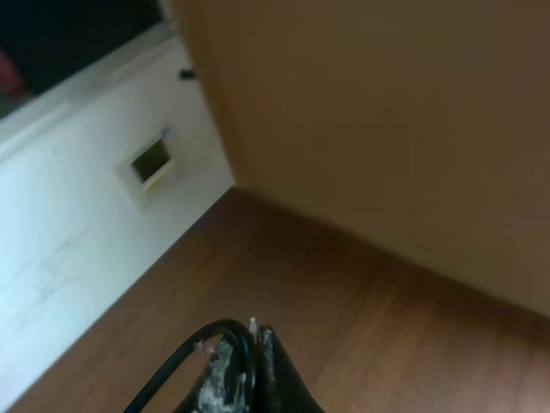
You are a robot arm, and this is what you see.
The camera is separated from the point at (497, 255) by 575 millimeters.
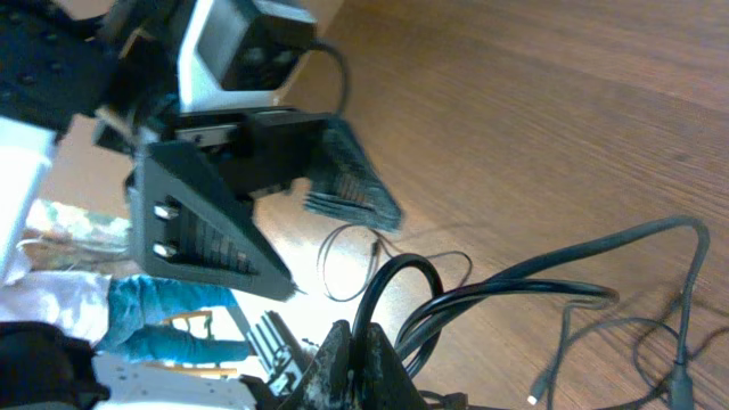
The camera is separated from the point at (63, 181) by 695 millimeters.
